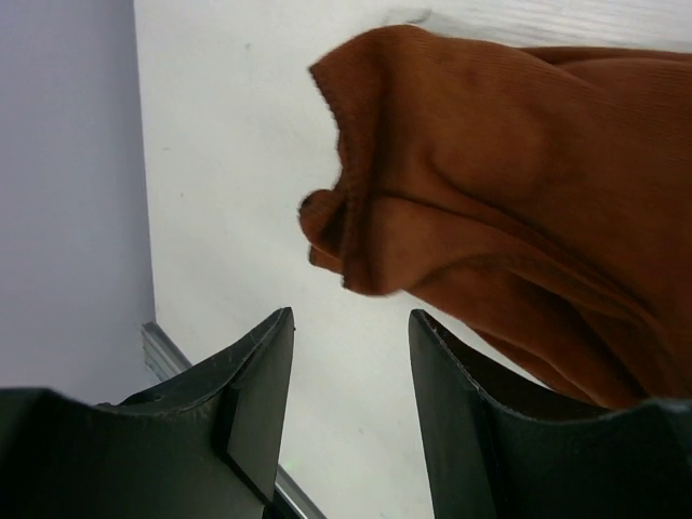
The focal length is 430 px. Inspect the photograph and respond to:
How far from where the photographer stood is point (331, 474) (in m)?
0.386

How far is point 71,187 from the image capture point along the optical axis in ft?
1.493

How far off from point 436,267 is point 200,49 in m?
0.266

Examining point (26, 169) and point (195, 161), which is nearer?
point (195, 161)

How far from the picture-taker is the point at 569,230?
0.576 ft

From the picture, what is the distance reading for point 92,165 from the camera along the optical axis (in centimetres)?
46.0

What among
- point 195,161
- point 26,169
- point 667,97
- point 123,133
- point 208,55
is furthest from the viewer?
point 123,133

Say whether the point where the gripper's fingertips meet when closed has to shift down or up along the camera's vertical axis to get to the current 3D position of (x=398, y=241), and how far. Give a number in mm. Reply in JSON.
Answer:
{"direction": "up", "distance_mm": 30}

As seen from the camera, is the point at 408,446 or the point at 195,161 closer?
the point at 408,446

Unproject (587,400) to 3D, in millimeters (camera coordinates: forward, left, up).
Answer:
(185, -102, -59)

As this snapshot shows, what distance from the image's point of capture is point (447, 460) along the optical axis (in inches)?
3.51

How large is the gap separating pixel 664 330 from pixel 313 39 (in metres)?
0.231

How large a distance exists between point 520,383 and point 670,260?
0.376 feet

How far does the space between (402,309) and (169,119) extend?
0.292 meters

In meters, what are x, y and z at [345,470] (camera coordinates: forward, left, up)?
(0.368, 0.008, -0.178)

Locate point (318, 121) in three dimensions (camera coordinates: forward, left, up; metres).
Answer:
(0.266, 0.023, 0.091)

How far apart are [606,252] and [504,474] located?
140 millimetres

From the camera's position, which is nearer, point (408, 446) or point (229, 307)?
point (408, 446)

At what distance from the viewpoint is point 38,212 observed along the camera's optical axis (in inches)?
17.45

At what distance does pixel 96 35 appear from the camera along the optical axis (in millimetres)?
406

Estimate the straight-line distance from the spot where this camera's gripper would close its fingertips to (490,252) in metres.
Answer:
0.075

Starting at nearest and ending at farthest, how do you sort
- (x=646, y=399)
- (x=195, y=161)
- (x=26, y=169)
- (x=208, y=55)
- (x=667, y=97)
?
(x=646, y=399)
(x=667, y=97)
(x=208, y=55)
(x=195, y=161)
(x=26, y=169)

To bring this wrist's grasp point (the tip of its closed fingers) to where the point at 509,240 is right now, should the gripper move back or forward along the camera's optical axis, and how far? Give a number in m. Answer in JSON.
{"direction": "forward", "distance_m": 0.032}

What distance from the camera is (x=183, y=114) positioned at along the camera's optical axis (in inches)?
14.78

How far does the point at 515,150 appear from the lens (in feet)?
0.579

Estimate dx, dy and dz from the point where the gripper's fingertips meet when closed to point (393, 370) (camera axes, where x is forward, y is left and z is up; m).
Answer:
(0.139, -0.027, -0.052)

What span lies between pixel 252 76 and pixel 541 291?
9.38 inches
